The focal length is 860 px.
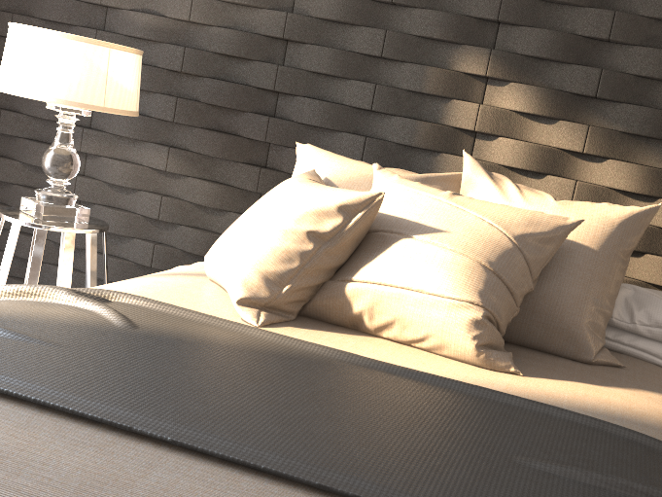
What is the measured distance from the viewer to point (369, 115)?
3257 millimetres

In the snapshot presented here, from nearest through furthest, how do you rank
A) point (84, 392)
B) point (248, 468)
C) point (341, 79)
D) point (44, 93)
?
point (248, 468)
point (84, 392)
point (44, 93)
point (341, 79)

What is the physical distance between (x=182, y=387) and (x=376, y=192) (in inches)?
31.9

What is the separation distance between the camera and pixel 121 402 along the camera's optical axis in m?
1.47

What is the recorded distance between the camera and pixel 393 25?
320 centimetres

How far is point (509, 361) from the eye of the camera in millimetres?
2071

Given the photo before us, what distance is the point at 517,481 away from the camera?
1.39 meters

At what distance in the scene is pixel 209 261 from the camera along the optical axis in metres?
2.42

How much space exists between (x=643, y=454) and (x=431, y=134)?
1.75 meters

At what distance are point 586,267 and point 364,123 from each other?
121cm

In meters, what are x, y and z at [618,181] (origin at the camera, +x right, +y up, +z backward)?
(1.01, 0.24, -2.93)

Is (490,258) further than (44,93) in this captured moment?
No

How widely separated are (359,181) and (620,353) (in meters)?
0.96

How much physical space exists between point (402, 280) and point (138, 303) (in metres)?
0.63

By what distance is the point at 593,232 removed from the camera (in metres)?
2.39

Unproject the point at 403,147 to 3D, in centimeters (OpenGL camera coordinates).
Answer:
(28, 38, -321)

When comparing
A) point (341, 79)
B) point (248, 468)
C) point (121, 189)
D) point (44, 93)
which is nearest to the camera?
point (248, 468)

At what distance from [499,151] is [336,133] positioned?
0.63 m

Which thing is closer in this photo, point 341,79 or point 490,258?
point 490,258

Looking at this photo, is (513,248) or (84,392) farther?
(513,248)

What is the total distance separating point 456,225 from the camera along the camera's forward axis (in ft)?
7.23

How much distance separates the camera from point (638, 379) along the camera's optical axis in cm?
225

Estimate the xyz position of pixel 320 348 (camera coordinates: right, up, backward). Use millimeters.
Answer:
(-23, -223, -1910)
